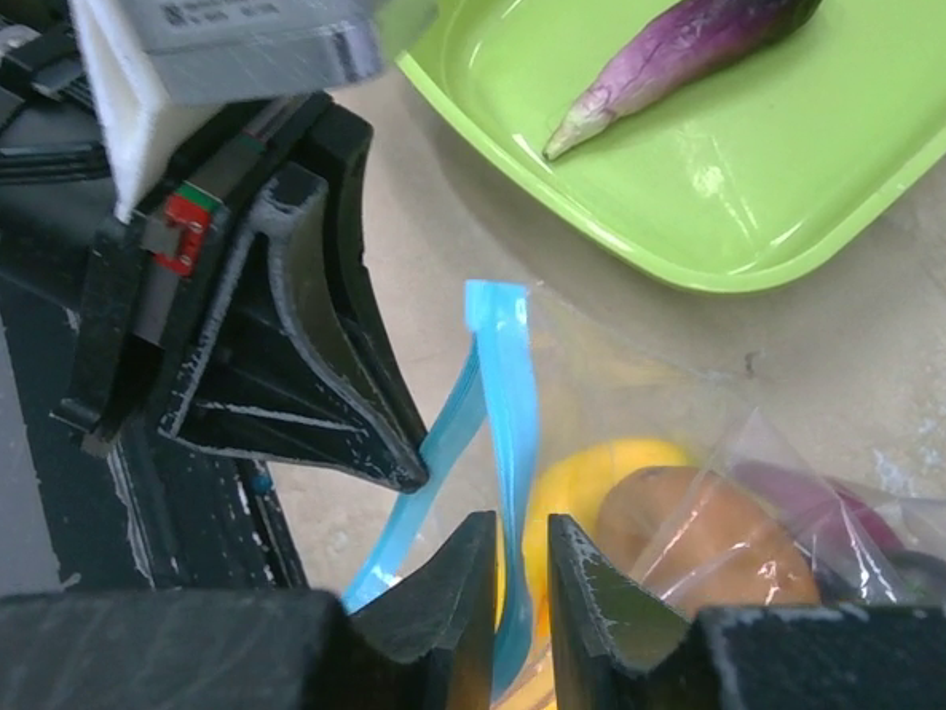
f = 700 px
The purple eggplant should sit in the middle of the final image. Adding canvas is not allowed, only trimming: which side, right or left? Left.
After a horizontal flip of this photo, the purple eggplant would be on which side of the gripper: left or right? Left.
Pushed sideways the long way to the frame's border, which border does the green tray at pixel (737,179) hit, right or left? Left.
